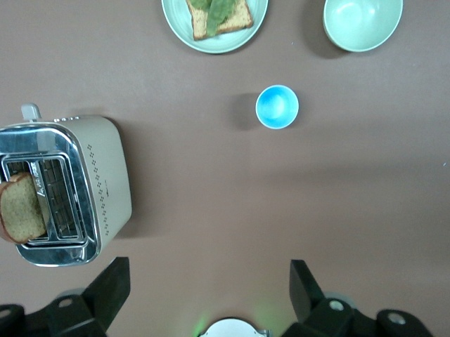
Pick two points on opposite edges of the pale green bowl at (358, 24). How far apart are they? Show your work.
Real size ≈ 12.5 cm
Edge pixels: (324, 25), (396, 25)
Size in pixels = 396 - 324 = 72 px
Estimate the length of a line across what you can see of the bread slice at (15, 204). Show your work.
Real size ≈ 10.4 cm
Edge pixels: (9, 180), (25, 242)
Size in pixels = √((25 - 9)² + (242 - 180)²) = 64 px
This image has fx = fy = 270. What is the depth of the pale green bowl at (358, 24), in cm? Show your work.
Distance = focal length · real size / size in pixels = 270 · 12.5 / 72 = 46.9 cm
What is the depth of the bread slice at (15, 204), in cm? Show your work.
Distance = focal length · real size / size in pixels = 270 · 10.4 / 64 = 43.9 cm
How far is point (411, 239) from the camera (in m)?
0.64
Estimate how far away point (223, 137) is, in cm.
59.0
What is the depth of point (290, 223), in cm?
63.8
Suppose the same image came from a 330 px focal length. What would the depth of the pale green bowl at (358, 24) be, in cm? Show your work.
Distance = focal length · real size / size in pixels = 330 · 12.5 / 72 = 57.3 cm
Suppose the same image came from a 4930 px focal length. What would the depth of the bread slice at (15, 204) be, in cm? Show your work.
Distance = focal length · real size / size in pixels = 4930 · 10.4 / 64 = 801.1 cm
